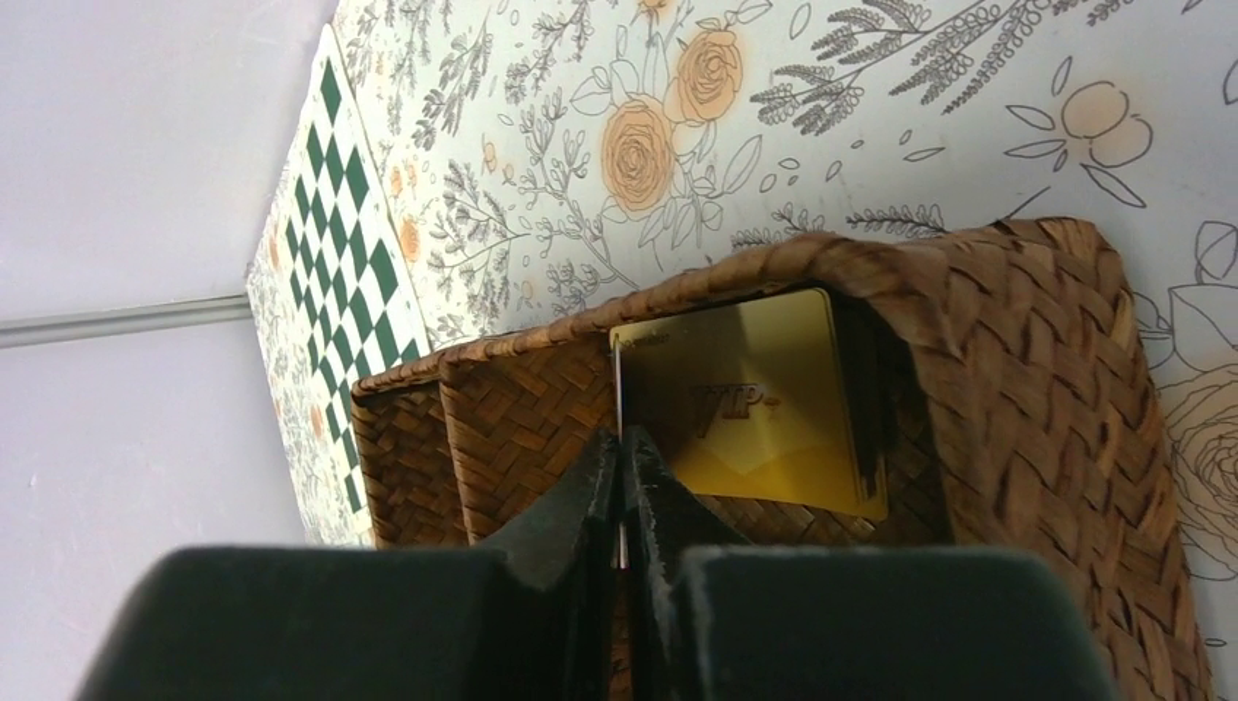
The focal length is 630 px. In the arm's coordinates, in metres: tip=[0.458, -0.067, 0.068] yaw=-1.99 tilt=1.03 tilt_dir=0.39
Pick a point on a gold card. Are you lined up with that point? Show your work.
Gold card: pixel (733, 390)
Where the gripper would land if lowered vertically: (736, 401)
Error right in the image ≈ -0.001 m
Error up in the image ≈ 0.003 m
Image right, in the arm's axes = (cos(yaw), sin(yaw)) = (cos(-1.99), sin(-1.99)) = (-0.407, -0.913)
Image up, in the arm's axes = (-sin(yaw), cos(yaw)) = (0.913, -0.407)
Move = error right × image right + error up × image up = -0.001 × (-0.407, -0.913) + 0.003 × (0.913, -0.407) = (0.003, 0.000) m
Target = tip + move = (0.458, -0.067) + (0.003, 0.000) = (0.461, -0.067) m
Length of the move = √(0.003² + 0.000²) = 0.003 m
Lined up (within 0.02 m)? 0.003 < 0.02, so yes
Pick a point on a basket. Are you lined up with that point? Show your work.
Basket: pixel (1025, 459)
Where the gripper would land if lowered vertically: (736, 401)
Error right in the image ≈ 0.083 m
Error up in the image ≈ 0.020 m, ignoring height (the point only appears below the landing spot because of the viewpoint)
Image right, in the arm's axes = (cos(yaw), sin(yaw)) = (cos(-1.99), sin(-1.99)) = (-0.407, -0.913)
Image up, in the arm's axes = (-sin(yaw), cos(yaw)) = (0.913, -0.407)
Move = error right × image right + error up × image up = 0.083 × (-0.407, -0.913) + 0.020 × (0.913, -0.407) = (-0.016, -0.084) m
Target = tip + move = (0.458, -0.067) + (-0.016, -0.084) = (0.442, -0.151) m
Length of the move = √((-0.016)² + (-0.084)²) = 0.086 m
Lined up (within 0.02 m)? 0.086 ≥ 0.02, so no
